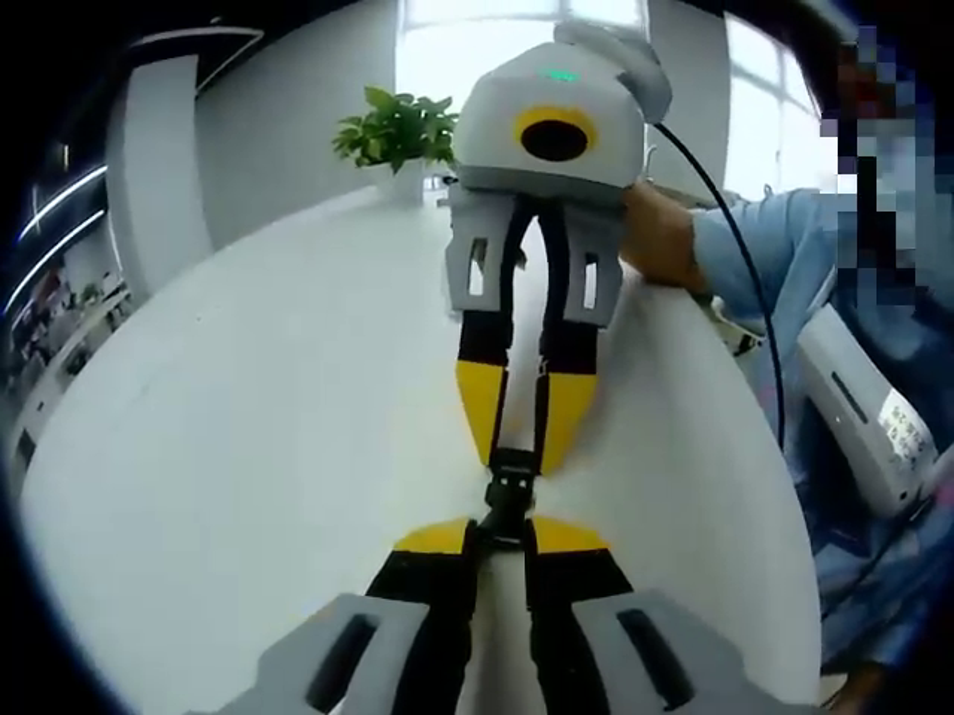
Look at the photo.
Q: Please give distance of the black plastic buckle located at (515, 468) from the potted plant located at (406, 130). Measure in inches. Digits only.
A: 32.0
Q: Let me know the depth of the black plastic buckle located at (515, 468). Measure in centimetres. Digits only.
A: 13.9
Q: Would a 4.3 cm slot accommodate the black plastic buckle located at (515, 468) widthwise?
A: yes
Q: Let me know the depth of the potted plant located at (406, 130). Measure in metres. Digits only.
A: 0.584
